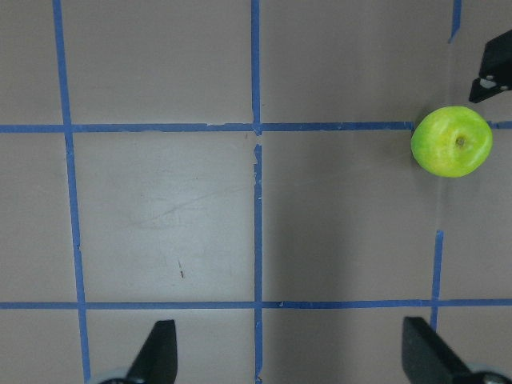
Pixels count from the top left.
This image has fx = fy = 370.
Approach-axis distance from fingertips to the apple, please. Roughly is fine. 26 centimeters.
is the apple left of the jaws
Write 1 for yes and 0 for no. 0
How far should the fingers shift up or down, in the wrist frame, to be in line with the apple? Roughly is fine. Up 9 centimeters.
